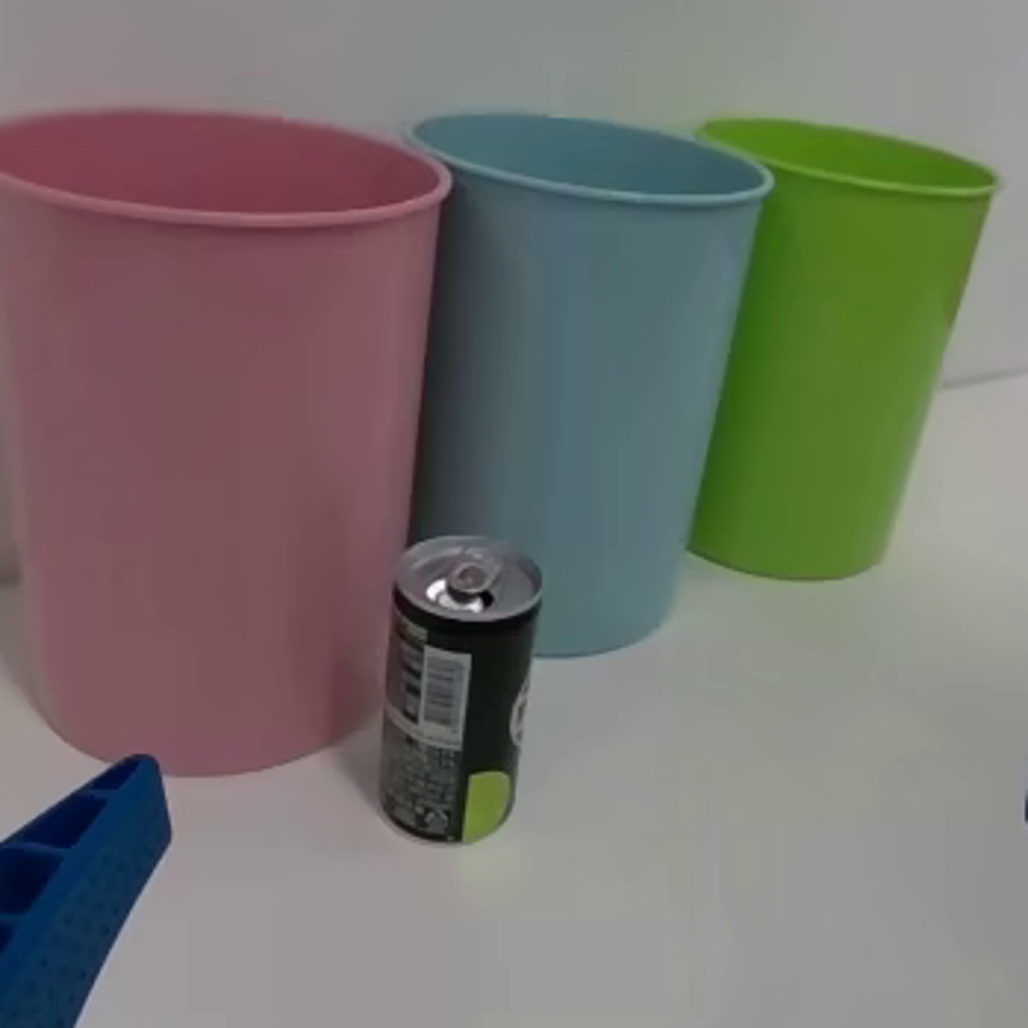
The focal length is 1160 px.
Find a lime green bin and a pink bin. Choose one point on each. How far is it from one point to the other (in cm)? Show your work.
Lime green bin: pixel (855, 281), depth ≈ 56.7 cm
Pink bin: pixel (213, 393), depth ≈ 37.7 cm
Offset across the image ≈ 25.8 cm
Depth offset = 56.7 - 37.7 = 19.0 cm
Distance = sqrt(offset across the image^2 + depth offset^2) = sqrt(25.8^2 + 19.0^2) = 32.0 cm
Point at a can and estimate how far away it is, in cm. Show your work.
Pixel: (463, 634)
Edges: (442, 841), (473, 536)
Apparent size = sqrt((473 - 442)^2 + (841 - 536)^2) = 307 px
Real size ≈ 11.3 cm
Depth = focal length * real size / apparent size = 1160 * 11.3 / 307 = 42.7 cm
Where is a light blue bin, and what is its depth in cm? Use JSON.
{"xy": [581, 325], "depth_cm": 47.2}
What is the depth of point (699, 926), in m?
0.404
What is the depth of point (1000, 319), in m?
0.935
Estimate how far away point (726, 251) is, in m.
0.485
